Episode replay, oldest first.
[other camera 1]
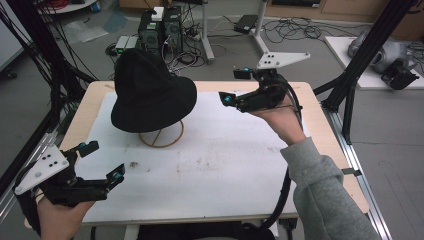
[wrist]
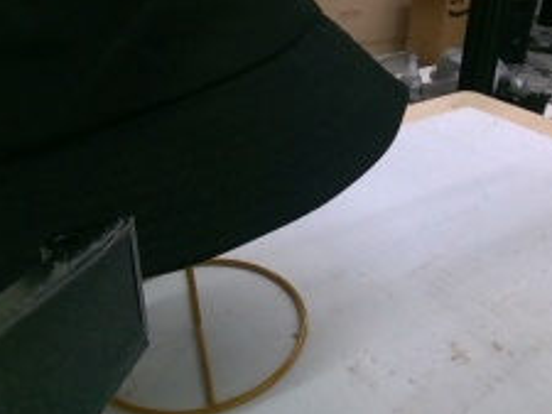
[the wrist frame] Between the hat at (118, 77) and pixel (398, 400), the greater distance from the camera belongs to pixel (398, 400).
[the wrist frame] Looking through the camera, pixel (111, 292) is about 82 millimeters away.
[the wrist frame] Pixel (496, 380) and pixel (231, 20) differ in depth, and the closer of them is pixel (231, 20).
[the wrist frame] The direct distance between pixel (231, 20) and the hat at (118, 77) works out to 54 millimeters.
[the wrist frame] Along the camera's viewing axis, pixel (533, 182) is 578 millimeters out.
